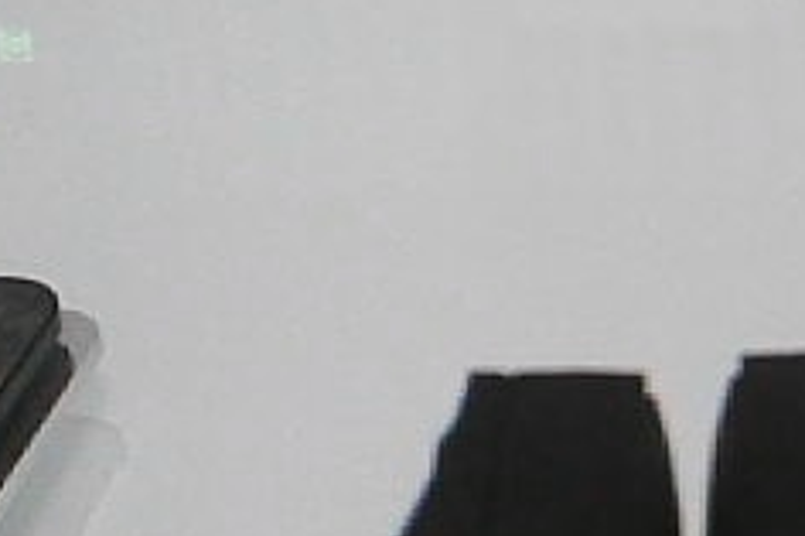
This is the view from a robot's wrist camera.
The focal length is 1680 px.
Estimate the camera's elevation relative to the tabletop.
27.0 cm.
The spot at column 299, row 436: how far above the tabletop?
0.0 cm.
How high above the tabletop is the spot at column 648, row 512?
20.8 cm.
